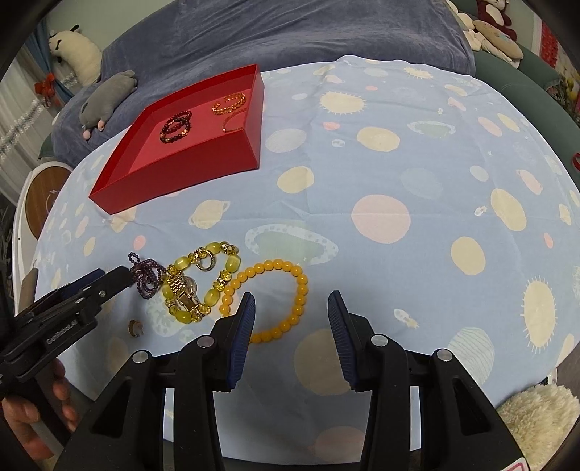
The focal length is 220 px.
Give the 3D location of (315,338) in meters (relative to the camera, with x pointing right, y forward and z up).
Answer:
(0.016, 0.137, -0.062)

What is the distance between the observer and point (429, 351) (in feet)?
0.379

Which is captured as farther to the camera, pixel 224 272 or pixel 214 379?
pixel 224 272

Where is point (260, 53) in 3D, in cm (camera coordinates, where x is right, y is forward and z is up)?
(-11.9, 62.8, 73.5)

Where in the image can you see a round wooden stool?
[44,199]

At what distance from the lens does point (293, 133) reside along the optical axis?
238 mm

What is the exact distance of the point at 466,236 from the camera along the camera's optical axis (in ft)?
0.474

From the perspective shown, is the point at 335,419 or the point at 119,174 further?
the point at 119,174

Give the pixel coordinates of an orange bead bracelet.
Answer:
(272,301)

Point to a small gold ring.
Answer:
[135, 328]

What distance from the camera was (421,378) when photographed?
2.44 inches

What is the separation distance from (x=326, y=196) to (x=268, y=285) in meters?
0.088

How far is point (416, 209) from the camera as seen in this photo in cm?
16.5

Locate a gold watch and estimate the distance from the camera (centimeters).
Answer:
[198, 286], 17.0 centimeters

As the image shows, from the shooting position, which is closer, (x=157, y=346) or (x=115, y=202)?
(x=157, y=346)

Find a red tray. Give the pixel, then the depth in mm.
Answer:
[189, 178], 217 mm

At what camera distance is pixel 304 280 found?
156 millimetres

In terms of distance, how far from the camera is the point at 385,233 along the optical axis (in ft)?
0.529

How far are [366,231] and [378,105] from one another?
0.203m

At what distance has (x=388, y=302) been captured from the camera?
13.8 centimetres

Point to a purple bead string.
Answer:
(145,275)

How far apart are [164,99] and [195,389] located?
0.465 metres

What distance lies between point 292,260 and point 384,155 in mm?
140
